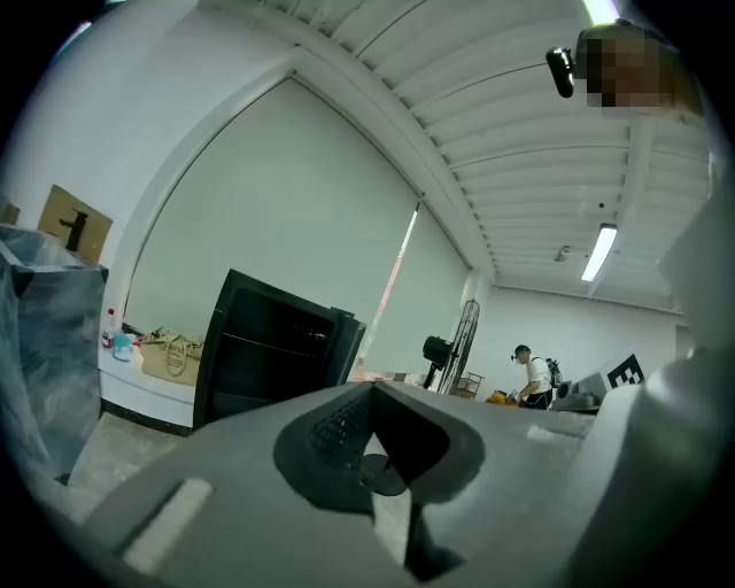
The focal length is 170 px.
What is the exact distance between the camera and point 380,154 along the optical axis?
4.320 ft

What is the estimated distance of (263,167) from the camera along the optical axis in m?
0.818

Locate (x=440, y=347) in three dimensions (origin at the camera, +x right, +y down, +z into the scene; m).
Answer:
(0.399, 0.300, 0.905)

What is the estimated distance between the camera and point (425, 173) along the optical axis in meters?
1.452

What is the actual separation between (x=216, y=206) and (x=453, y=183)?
2.014 m

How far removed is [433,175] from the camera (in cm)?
145.7

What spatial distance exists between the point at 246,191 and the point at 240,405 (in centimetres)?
111.0

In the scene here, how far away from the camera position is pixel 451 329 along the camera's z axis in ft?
7.540

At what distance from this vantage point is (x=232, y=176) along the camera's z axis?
722 millimetres

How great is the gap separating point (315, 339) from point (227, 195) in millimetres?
941

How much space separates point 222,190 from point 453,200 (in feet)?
6.737

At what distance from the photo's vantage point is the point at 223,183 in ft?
2.297

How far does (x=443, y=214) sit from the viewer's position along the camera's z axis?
5.982ft

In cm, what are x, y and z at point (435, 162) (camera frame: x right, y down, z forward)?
(63.8, -125.8, 136.2)

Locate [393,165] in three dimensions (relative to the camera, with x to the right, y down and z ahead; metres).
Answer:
(0.231, -1.215, 1.415)

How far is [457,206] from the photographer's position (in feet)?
5.685
